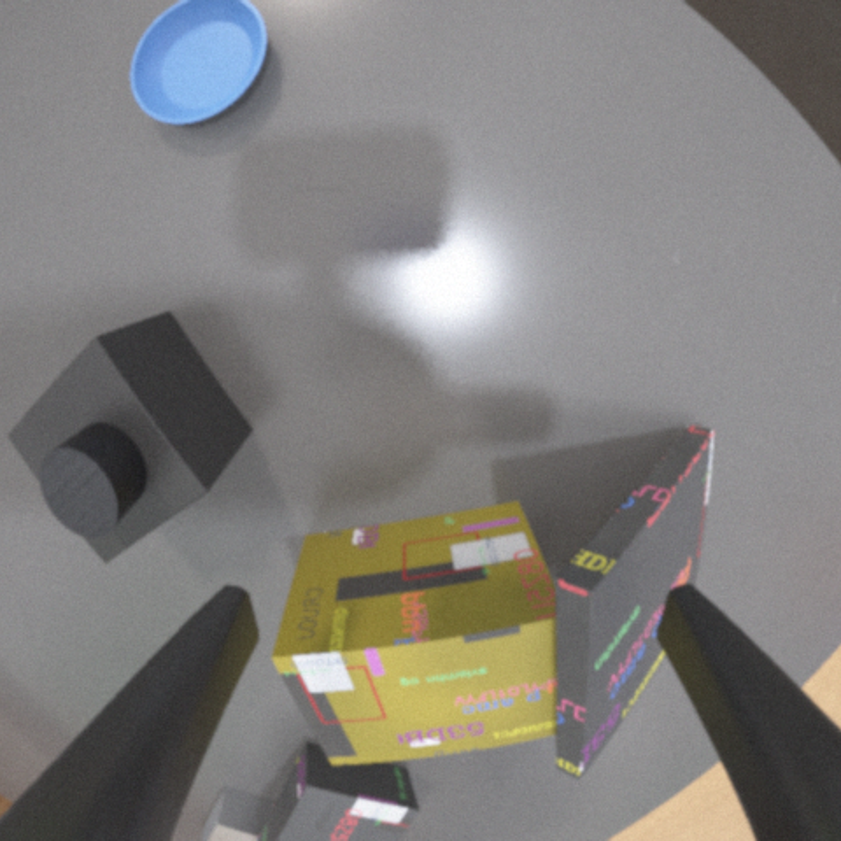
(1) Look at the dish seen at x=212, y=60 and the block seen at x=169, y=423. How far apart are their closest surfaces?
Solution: 3 inches.
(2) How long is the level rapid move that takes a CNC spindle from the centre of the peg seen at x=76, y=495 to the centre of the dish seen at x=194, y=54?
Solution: 6 inches.
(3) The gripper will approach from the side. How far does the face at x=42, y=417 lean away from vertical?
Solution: 90°.
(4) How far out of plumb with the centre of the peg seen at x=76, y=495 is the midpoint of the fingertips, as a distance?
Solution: 4 inches.
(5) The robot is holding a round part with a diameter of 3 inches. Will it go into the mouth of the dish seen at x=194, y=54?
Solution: No.
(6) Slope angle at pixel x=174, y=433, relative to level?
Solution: 89°.
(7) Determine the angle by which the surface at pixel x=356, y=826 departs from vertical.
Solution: 71°.
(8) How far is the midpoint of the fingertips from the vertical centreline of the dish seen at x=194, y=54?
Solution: 7 inches.
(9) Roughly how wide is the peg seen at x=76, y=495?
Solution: 1 inch.
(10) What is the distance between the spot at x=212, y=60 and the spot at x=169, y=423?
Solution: 5 inches.
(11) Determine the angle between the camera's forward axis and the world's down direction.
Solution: 20°.
